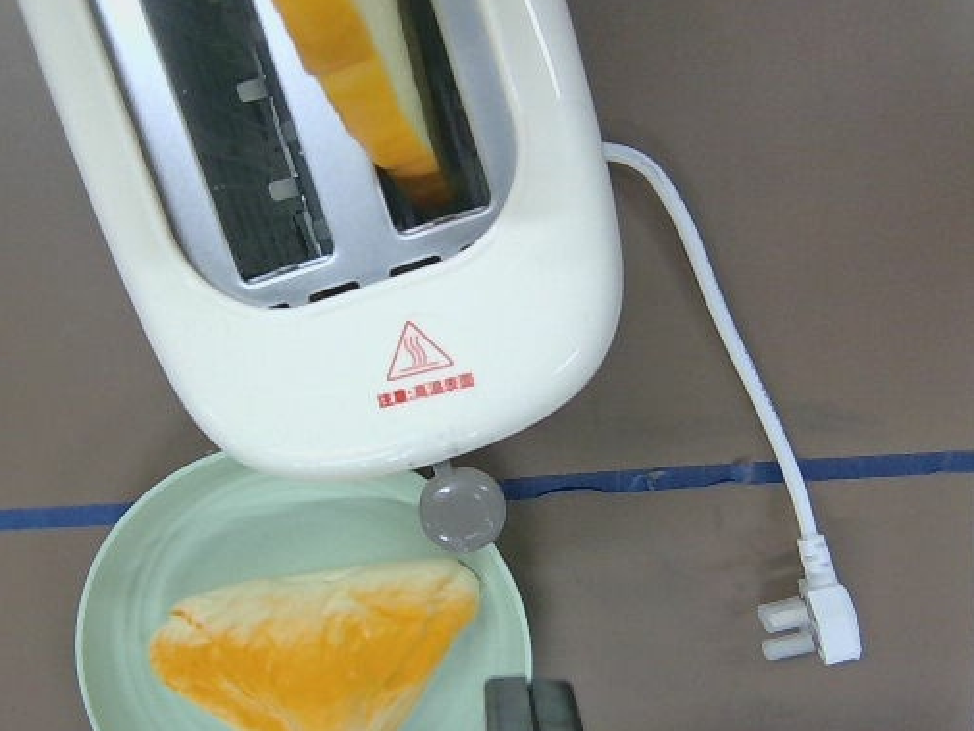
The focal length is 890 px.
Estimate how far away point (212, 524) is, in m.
0.39
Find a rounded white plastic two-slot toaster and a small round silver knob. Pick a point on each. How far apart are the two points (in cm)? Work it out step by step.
Rounded white plastic two-slot toaster: pixel (362, 337), depth ≈ 22.5 cm
Small round silver knob: pixel (462, 510), depth ≈ 24.7 cm
Difference across the image ≈ 5.3 cm
Depth difference = 24.7 - 22.5 = 2.2 cm
Total distance = √(difference across the image² + depth difference²) = √(5.3² + 2.2²) = 5.7 cm
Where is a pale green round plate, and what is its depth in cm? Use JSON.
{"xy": [189, 531], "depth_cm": 39.5}
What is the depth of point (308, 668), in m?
0.36
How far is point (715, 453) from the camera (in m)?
0.39
